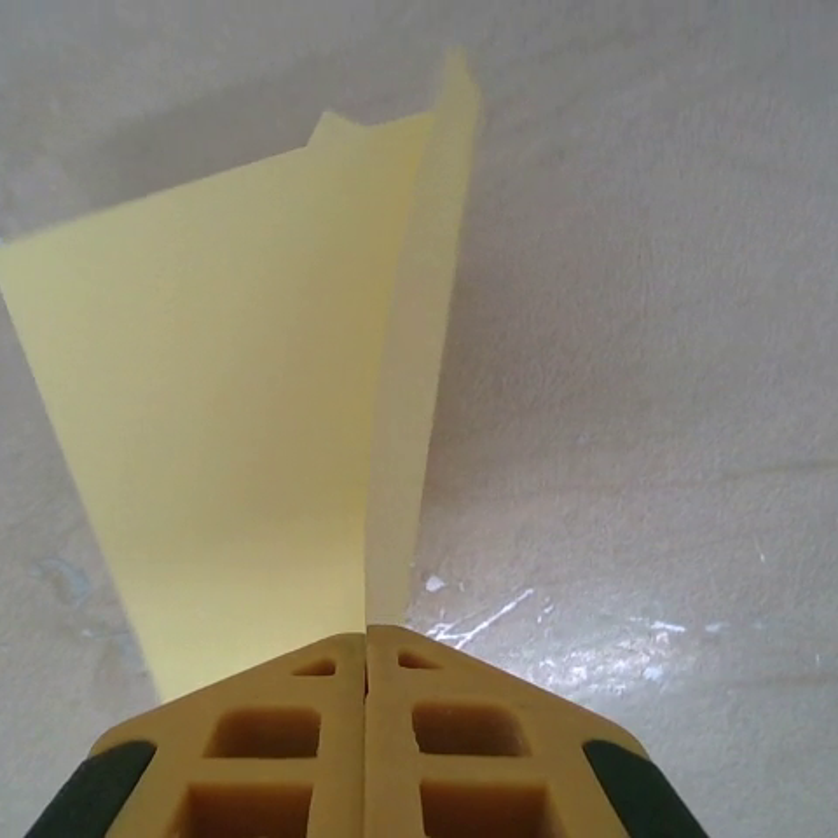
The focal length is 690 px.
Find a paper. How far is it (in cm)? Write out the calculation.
Pixel: (233, 330)
Edges: (229, 172), (404, 606)
Span in pixels = sqrt((404 - 229)^2 + (606 - 172)^2) = 468 px
Real span: about 9.6 cm
Distance = focal length * real span / span in pixels = 690 * 9.6 / 468 = 14.2 cm
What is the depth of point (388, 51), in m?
0.13
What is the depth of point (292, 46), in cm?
13.5
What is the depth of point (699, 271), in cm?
13.2
